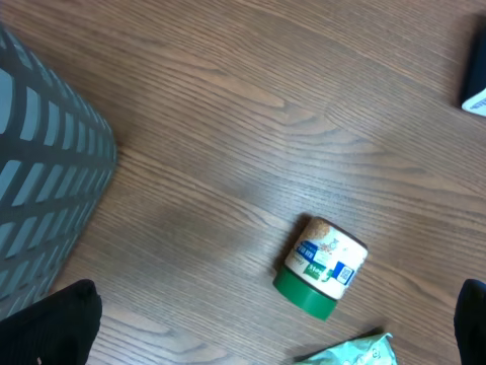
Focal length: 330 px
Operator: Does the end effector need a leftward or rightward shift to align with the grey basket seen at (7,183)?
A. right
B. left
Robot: B.
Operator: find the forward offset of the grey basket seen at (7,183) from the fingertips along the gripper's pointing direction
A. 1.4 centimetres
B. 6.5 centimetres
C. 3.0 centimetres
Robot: B.
